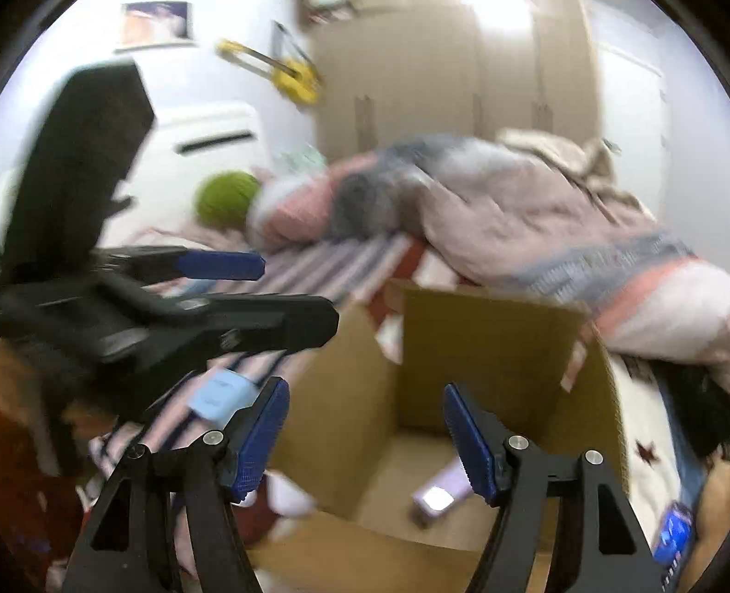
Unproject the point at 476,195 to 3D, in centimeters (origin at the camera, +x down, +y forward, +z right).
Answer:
(-26.2, 65.6, 28.4)

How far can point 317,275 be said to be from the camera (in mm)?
655

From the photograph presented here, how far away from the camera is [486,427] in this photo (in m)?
0.077

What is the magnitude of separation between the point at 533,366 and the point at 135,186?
128.9 cm

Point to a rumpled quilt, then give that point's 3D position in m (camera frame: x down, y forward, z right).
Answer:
(525, 214), at (-0.201, 0.581, 0.383)

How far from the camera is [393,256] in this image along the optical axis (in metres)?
0.713

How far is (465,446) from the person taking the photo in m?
0.081

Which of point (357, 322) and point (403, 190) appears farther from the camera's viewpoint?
point (403, 190)

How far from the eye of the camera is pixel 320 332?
0.114 metres

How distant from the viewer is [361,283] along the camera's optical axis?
60.2cm

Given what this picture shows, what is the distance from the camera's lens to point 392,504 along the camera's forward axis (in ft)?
0.693

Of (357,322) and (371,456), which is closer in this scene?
(357,322)

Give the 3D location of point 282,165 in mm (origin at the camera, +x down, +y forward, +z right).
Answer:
(-916, 1770, -566)

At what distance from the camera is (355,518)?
0.201 meters

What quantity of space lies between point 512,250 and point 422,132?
1.656 meters

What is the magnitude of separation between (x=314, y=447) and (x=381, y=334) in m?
0.291

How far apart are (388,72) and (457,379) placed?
2.165m

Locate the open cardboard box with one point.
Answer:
[493, 347]

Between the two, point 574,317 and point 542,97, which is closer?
point 574,317

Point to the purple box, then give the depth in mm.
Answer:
[440, 497], 184 mm
